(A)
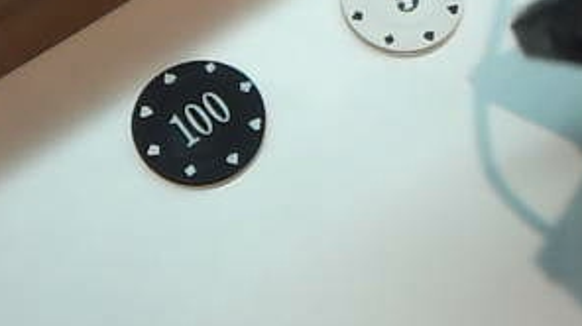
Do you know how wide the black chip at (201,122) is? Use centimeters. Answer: 3.8 centimeters or so.
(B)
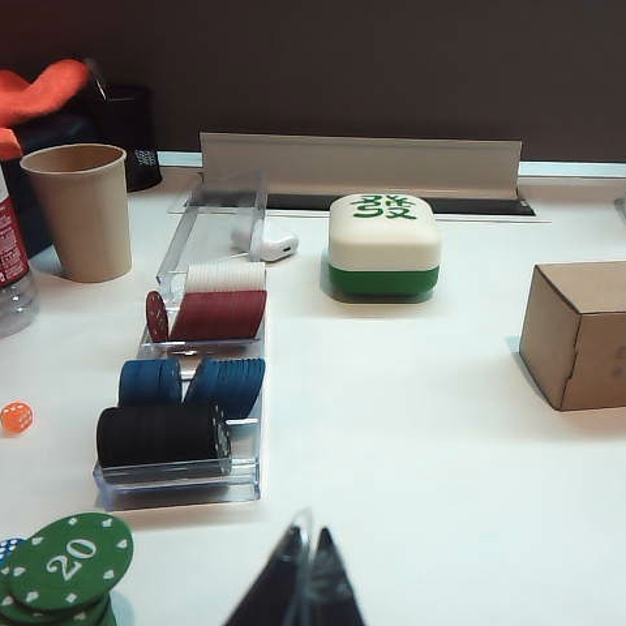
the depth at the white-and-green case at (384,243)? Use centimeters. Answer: 43.5 centimeters, roughly.
